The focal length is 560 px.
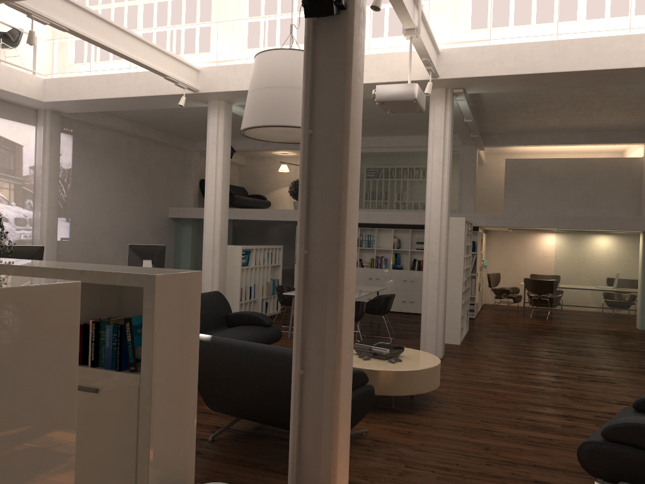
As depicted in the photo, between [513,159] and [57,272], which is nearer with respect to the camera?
[57,272]

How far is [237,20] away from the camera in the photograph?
11030 millimetres

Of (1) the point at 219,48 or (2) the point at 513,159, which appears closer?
(1) the point at 219,48

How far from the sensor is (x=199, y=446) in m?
5.71

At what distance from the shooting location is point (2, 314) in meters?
2.47

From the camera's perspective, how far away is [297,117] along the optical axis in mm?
7523

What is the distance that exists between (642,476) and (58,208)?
45.4 feet

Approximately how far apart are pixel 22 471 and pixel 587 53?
30.6 feet

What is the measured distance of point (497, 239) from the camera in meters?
19.9

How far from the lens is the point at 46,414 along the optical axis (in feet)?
8.94

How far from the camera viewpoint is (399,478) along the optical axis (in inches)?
202

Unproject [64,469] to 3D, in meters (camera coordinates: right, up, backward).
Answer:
(-1.31, -1.16, -2.85)

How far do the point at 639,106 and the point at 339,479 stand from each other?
37.9 ft

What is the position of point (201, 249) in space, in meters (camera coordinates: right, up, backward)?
(-4.06, -0.24, -18.78)

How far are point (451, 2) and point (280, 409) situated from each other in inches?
338

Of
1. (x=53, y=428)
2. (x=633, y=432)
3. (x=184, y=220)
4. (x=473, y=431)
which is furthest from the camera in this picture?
(x=184, y=220)

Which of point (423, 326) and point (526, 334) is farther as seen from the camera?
point (526, 334)

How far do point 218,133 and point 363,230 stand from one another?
6699 millimetres

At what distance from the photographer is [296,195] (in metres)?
18.8

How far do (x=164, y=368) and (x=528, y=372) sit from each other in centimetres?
758

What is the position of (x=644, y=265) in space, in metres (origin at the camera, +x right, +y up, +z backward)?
(8.32, -0.61, -14.42)

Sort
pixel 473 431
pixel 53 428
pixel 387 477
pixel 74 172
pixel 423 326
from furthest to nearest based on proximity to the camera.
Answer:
pixel 74 172 → pixel 423 326 → pixel 473 431 → pixel 387 477 → pixel 53 428

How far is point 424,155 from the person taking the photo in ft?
55.7
